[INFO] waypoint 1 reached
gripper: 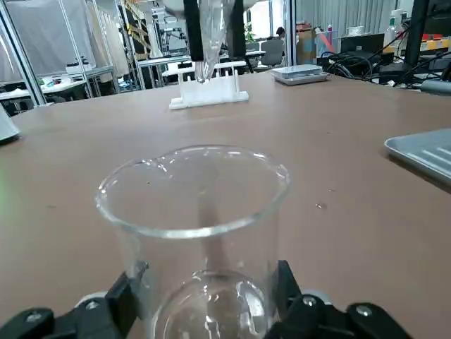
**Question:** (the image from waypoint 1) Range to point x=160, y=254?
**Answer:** 11.9cm

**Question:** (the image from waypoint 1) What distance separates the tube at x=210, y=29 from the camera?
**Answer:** 20.1cm

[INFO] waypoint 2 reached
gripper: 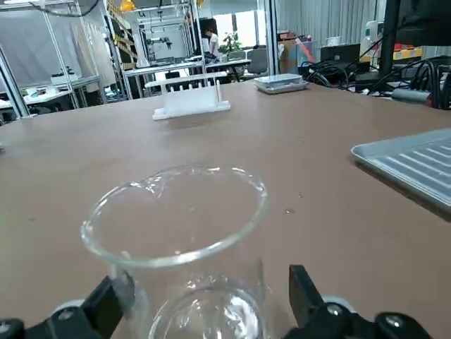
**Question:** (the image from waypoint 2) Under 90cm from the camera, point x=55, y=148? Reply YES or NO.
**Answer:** YES

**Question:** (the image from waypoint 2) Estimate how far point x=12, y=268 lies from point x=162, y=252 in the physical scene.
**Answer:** 17.1cm

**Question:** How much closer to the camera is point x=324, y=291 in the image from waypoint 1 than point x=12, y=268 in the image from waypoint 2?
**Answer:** 7.3cm

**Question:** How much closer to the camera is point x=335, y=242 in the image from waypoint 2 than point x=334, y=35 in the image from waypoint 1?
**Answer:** 94.8cm

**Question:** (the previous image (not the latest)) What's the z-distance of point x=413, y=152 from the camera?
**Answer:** 32.6cm

